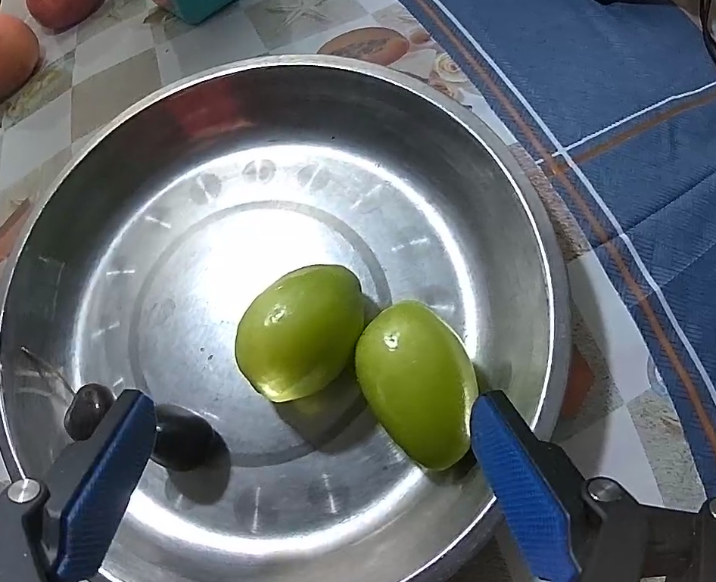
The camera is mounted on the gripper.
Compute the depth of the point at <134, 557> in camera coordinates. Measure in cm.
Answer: About 13.7 cm.
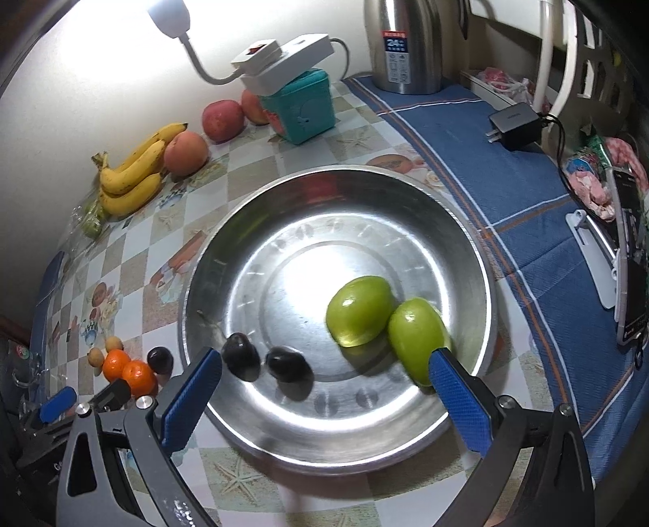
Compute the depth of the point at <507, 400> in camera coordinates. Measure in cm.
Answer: About 6.1 cm.
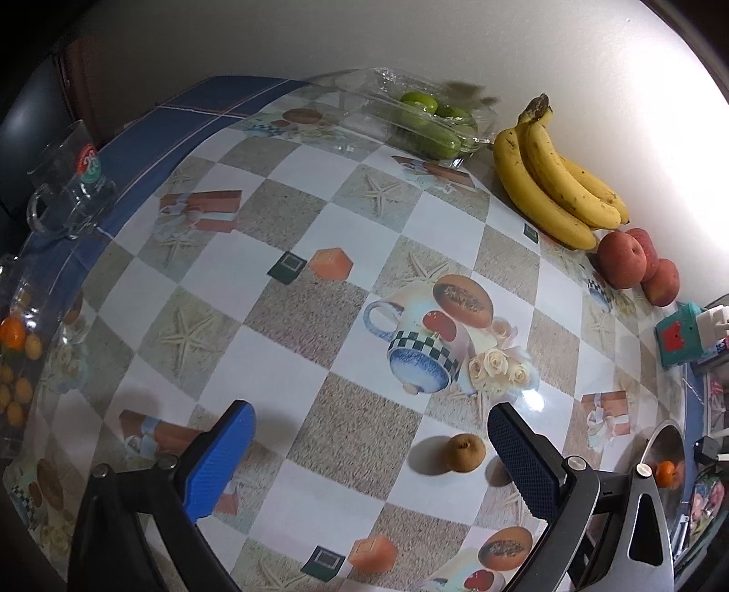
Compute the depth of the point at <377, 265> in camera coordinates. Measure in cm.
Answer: About 20.5 cm.
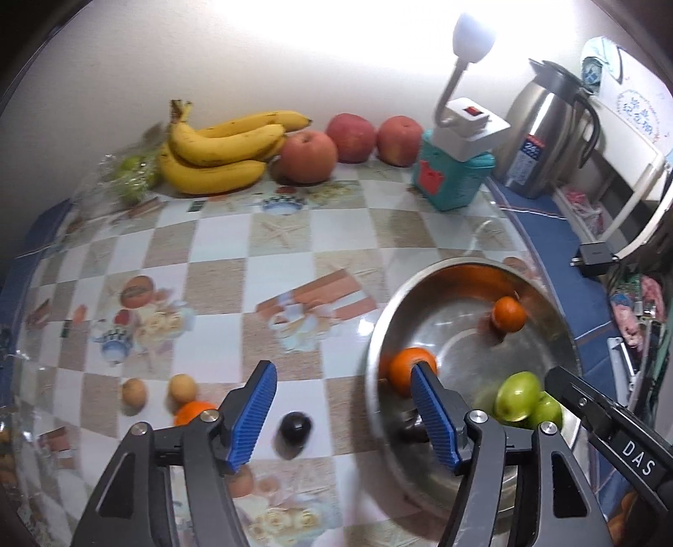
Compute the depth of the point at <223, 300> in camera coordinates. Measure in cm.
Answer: About 22.0 cm.
